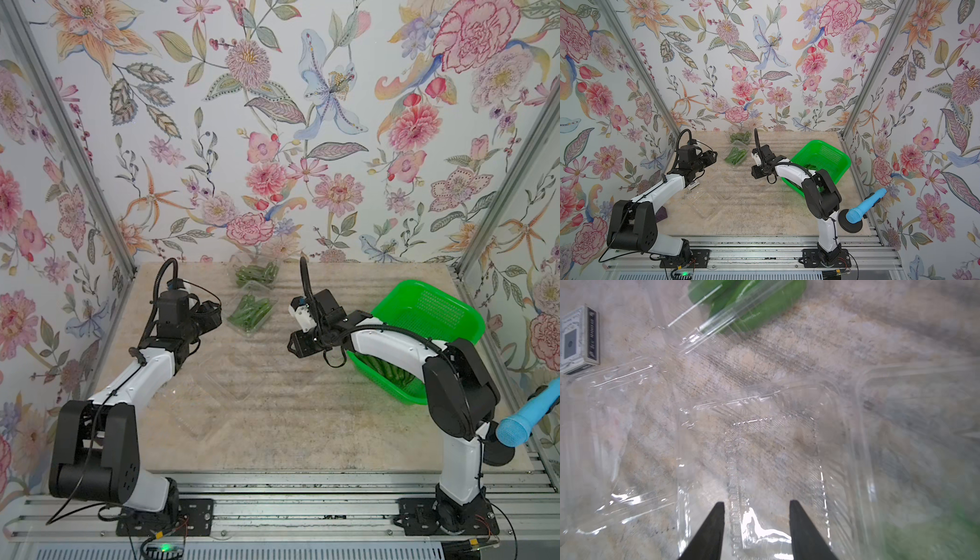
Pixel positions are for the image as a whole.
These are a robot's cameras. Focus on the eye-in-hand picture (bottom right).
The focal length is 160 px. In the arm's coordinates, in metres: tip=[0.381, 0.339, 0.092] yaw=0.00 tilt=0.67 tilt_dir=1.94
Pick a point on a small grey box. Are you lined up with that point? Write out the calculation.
Small grey box: pixel (579, 338)
Going straight down, the gripper lands at: (777, 485)
Offset right in the picture ≈ -0.306 m
Offset up in the picture ≈ 0.188 m
Picture right, in the arm's axes = (cos(yaw), sin(yaw)) = (cos(0.00), sin(0.00)) = (1.000, 0.000)
Picture up, in the arm's axes = (-sin(yaw), cos(yaw)) = (0.000, 1.000)
Move = offset right * picture right + offset up * picture up = -0.306 * (1.000, 0.000) + 0.188 * (0.000, 1.000) = (-0.306, 0.188) m
Goal = tip + move = (0.381, 0.339) + (-0.306, 0.188) = (0.075, 0.527) m
Distance to move = sqrt((-0.306)^2 + 0.188^2) = 0.359 m
Lined up (within 0.02 m)? 0.359 >= 0.02, so no
